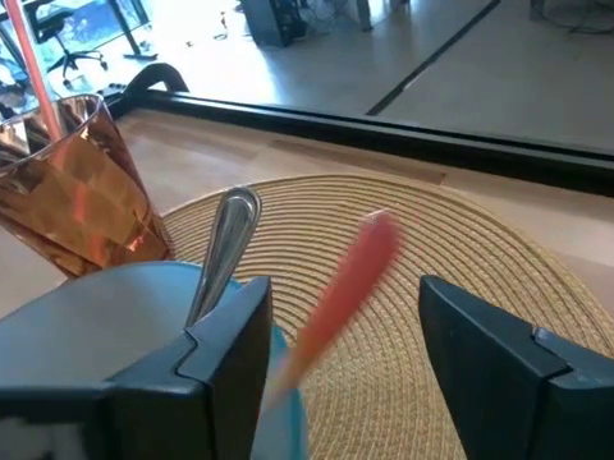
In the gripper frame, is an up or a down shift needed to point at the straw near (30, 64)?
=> Up.
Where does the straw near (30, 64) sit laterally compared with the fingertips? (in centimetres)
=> Left by 19 centimetres.
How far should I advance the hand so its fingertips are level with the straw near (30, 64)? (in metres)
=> 0.18 metres.
